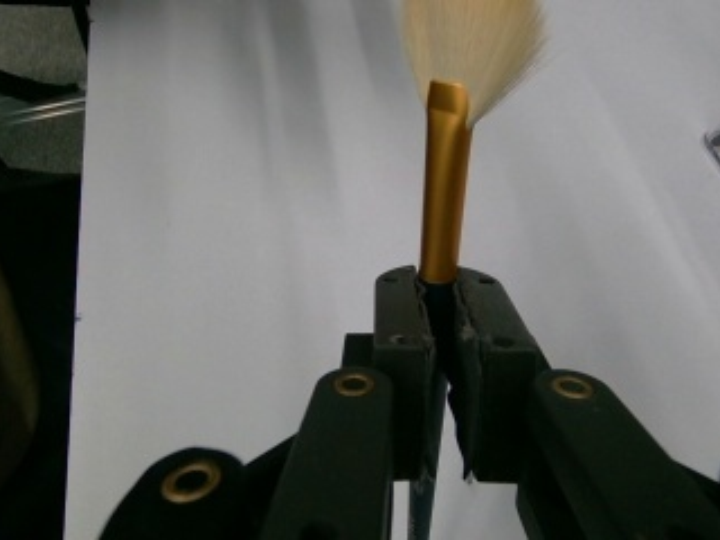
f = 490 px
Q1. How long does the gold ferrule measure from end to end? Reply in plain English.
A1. Along its longest axis, the gold ferrule measures 3.5 cm.

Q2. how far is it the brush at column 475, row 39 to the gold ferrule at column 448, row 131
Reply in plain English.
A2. Going straight from the brush at column 475, row 39 to the gold ferrule at column 448, row 131 covers 1.6 cm.

